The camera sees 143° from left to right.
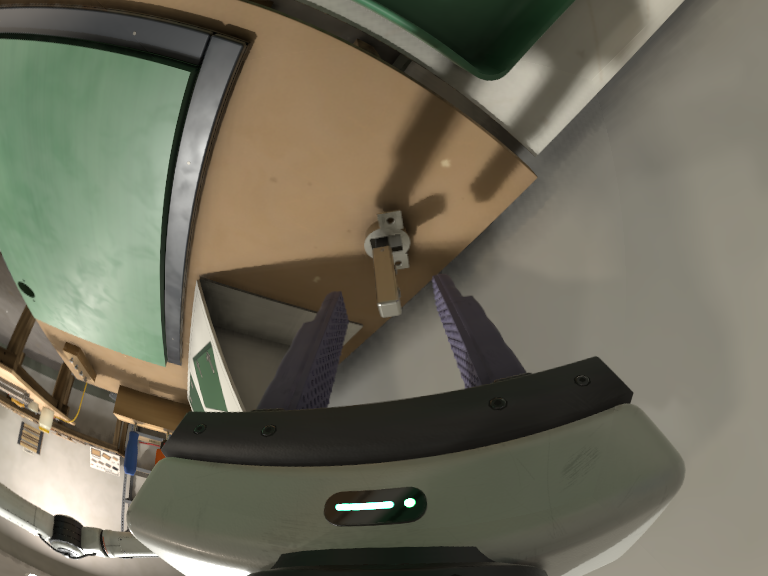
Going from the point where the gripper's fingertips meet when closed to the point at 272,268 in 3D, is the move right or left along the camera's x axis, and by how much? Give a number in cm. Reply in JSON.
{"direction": "left", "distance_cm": 10.7}

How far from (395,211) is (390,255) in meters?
0.033

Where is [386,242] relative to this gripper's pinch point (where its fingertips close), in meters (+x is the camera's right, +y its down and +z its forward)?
(-0.002, -0.043, 0.032)

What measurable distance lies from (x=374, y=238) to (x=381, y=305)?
70mm

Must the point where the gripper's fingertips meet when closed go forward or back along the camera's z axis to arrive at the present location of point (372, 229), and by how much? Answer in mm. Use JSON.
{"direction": "forward", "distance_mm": 32}

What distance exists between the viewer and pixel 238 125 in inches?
6.55

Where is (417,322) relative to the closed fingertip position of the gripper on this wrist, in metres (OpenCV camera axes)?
(0.034, 0.031, 0.133)

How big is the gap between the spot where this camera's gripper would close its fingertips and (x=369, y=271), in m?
0.087

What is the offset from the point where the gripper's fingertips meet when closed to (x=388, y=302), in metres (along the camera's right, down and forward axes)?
(-0.001, 0.002, -0.006)

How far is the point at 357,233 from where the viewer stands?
25.2cm

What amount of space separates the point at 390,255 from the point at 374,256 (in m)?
0.012

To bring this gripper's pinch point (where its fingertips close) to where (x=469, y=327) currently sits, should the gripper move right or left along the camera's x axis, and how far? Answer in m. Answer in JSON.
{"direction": "right", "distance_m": 0.032}

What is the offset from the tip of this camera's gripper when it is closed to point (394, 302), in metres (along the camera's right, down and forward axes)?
(0.003, 0.002, -0.007)

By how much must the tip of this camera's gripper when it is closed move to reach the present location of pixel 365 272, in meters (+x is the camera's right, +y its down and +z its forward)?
(-0.021, -0.022, 0.082)

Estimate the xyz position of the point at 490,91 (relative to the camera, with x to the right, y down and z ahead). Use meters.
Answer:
(0.076, -0.141, 0.181)

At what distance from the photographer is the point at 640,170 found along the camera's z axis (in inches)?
6.09

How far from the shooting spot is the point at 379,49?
733 mm

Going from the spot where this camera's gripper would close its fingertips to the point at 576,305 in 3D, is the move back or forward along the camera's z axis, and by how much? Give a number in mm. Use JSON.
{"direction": "back", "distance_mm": 23}

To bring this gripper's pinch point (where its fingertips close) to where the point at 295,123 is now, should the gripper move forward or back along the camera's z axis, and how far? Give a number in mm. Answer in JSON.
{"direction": "back", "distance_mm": 35}

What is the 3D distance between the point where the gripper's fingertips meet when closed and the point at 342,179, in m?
0.092
